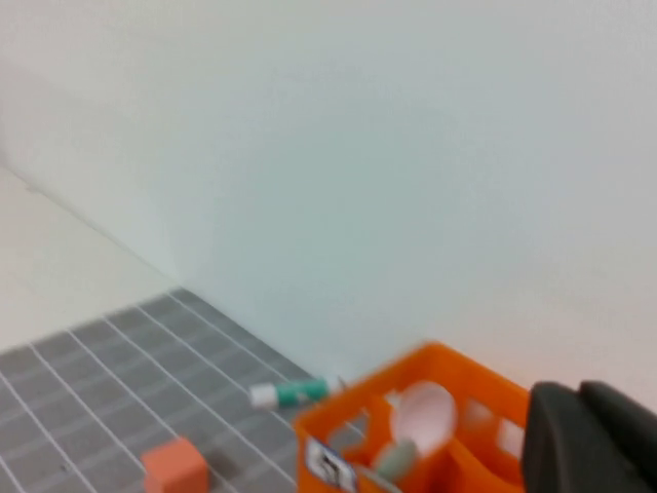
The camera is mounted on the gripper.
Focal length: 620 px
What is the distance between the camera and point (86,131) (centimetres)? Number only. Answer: 85.3
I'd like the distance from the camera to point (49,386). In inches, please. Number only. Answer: 23.7
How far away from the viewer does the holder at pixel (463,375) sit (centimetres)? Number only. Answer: 45.9
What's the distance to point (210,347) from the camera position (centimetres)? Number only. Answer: 67.1
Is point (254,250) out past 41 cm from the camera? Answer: yes
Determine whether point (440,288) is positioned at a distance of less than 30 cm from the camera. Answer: no
